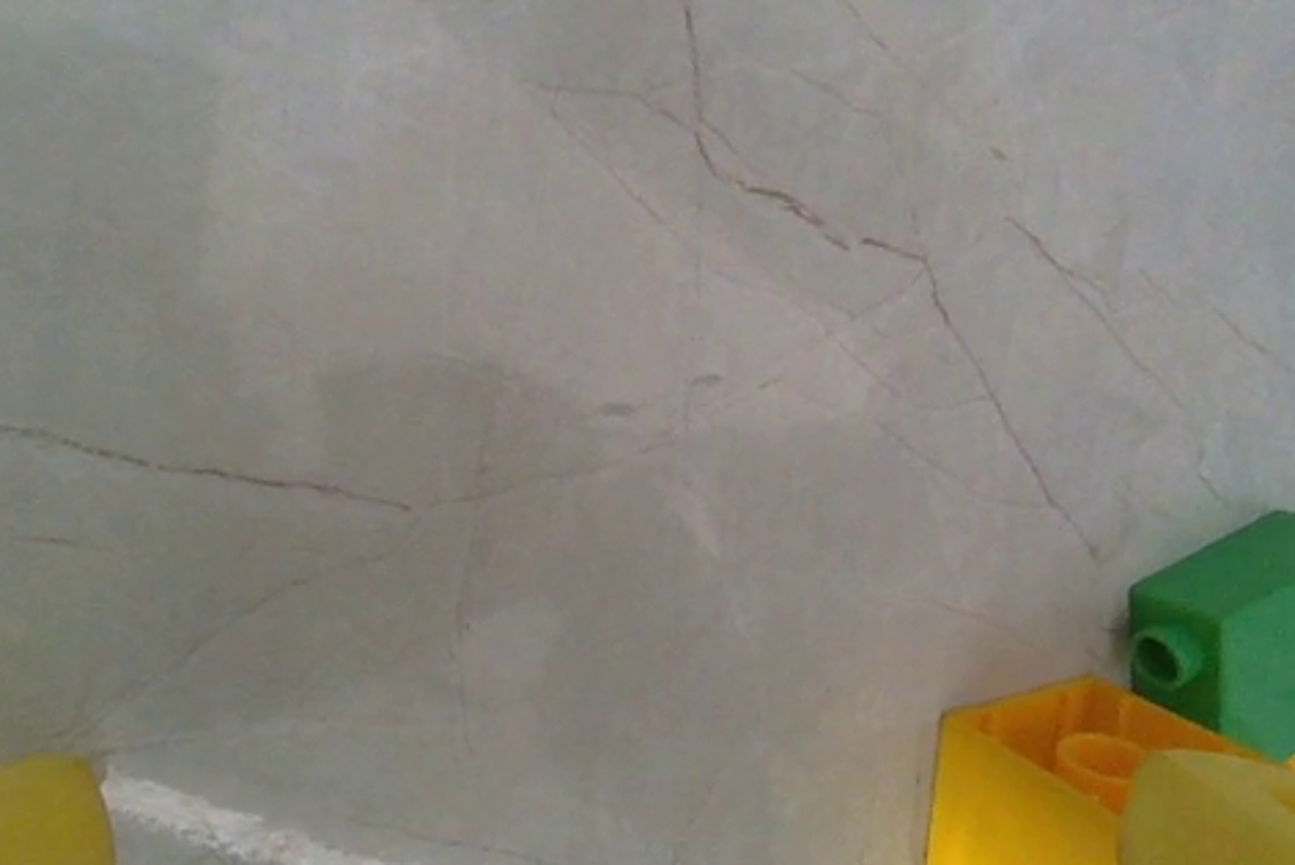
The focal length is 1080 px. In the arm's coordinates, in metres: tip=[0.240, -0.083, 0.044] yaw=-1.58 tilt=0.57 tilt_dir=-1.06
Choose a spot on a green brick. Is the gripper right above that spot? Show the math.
Green brick: pixel (1257, 627)
Going straight down, the gripper lands at: (482, 687)
Error right in the picture: about 0.113 m
Error up in the picture: about -0.010 m, ignoring height (the point only appears above the landing spot because of the viewpoint)
Picture right, in the arm's axes = (cos(yaw), sin(yaw)) = (cos(-1.58), sin(-1.58)) = (-0.009, -1.000)
Picture up, in the arm's axes = (-sin(yaw), cos(yaw)) = (1.000, -0.009)
Move = error right * picture right + error up * picture up = 0.113 * (-0.009, -1.000) + (-0.010) * (1.000, -0.009) = (-0.011, -0.113) m
New position = tip + move = (0.240, -0.083) + (-0.011, -0.113) = (0.229, -0.196) m
Length of the move = sqrt((-0.011)^2 + (-0.113)^2) = 0.114 m
Lined up (within 0.02 m)? 0.114 >= 0.02, so no
